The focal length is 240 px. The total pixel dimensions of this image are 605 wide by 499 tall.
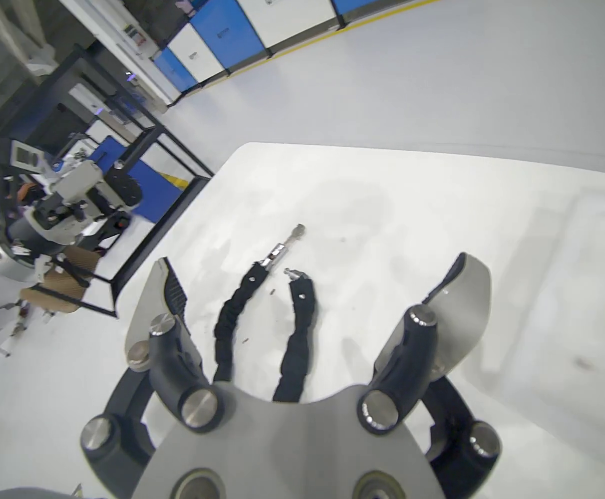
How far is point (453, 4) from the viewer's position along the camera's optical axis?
6.075 ft

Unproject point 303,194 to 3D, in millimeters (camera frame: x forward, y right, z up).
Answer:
(465, -2, 106)

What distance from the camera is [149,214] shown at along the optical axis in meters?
2.06

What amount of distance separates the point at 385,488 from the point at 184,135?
4497mm

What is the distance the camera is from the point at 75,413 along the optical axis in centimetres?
149.7

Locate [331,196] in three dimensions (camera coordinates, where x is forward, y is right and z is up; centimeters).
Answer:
(42.5, 4.8, 9.4)

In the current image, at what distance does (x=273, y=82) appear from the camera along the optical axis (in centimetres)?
309.5

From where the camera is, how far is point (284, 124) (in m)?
2.29

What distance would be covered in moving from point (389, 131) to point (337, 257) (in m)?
1.46

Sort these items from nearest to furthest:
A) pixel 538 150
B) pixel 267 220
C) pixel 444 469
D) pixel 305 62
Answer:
pixel 444 469, pixel 267 220, pixel 538 150, pixel 305 62

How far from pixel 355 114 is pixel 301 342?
1922 millimetres

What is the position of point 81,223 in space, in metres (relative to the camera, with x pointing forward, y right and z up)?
(0.271, -0.267, 0.030)

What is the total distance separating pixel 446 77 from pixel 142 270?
199.5cm

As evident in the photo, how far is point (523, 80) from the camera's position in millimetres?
1142

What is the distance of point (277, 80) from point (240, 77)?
1.44 metres

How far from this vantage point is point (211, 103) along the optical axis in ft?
13.02

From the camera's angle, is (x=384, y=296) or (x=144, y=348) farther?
(x=384, y=296)

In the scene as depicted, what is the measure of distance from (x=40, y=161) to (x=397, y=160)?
20.54 inches

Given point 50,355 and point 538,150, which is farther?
point 50,355

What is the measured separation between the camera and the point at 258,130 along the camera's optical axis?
2.54 m

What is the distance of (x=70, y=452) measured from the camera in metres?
1.31

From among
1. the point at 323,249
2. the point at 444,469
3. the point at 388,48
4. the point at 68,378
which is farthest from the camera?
the point at 388,48
